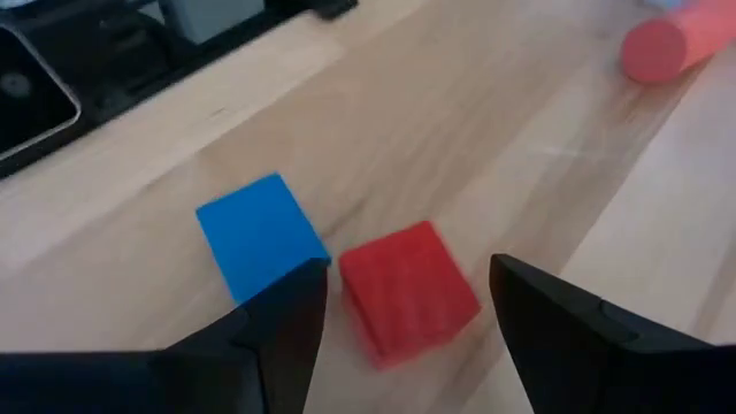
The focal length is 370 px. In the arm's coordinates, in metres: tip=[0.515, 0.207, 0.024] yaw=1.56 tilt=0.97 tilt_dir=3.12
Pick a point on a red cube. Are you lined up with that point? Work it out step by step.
Red cube: pixel (409, 286)
Going straight down, the gripper lands at: (405, 272)
Error right in the picture ≈ 0.000 m
Error up in the picture ≈ -0.008 m
Picture right, in the arm's axes = (cos(yaw), sin(yaw)) = (cos(1.56), sin(1.56)) = (0.011, 1.000)
Picture up, in the arm's axes = (-sin(yaw), cos(yaw)) = (-1.000, 0.011)
Move = error right × picture right + error up × picture up = 0.000 × (0.011, 1.000) + (-0.008) × (-1.000, 0.011) = (0.008, 0.000) m
New position = tip + move = (0.515, 0.207) + (0.008, 0.000) = (0.523, 0.207) m
Length of the move = √(0.008² + 0.000²) = 0.008 m
Lined up (within 0.02 m)? 0.008 < 0.02, so yes
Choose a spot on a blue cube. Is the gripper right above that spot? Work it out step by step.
Blue cube: pixel (263, 235)
Going straight down, the gripper lands at: (405, 272)
Error right in the picture ≈ -0.043 m
Error up in the picture ≈ 0.012 m
Picture right, in the arm's axes = (cos(yaw), sin(yaw)) = (cos(1.56), sin(1.56)) = (0.011, 1.000)
Picture up, in the arm's axes = (-sin(yaw), cos(yaw)) = (-1.000, 0.011)
Move = error right × picture right + error up × picture up = -0.043 × (0.011, 1.000) + 0.012 × (-1.000, 0.011) = (-0.012, -0.043) m
New position = tip + move = (0.515, 0.207) + (-0.012, -0.043) = (0.503, 0.164) m
Length of the move = √((-0.012)² + (-0.043)²) = 0.045 m
Lined up (within 0.02 m)? 0.045 ≥ 0.02, so no
